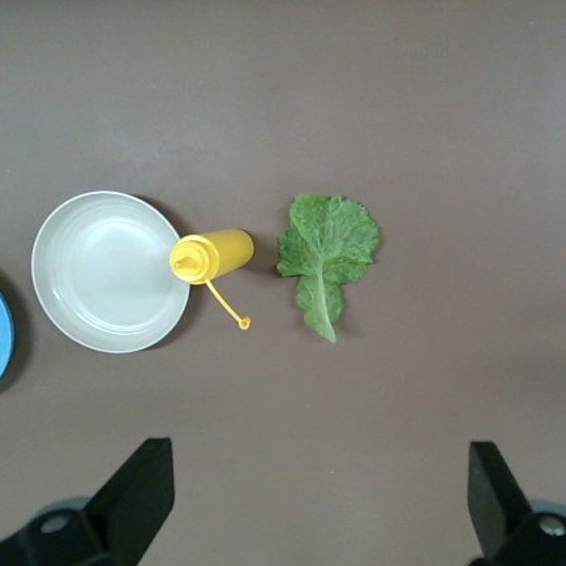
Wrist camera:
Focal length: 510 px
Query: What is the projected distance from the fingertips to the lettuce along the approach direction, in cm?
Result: 43.2
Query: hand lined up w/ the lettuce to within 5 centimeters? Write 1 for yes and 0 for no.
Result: 1
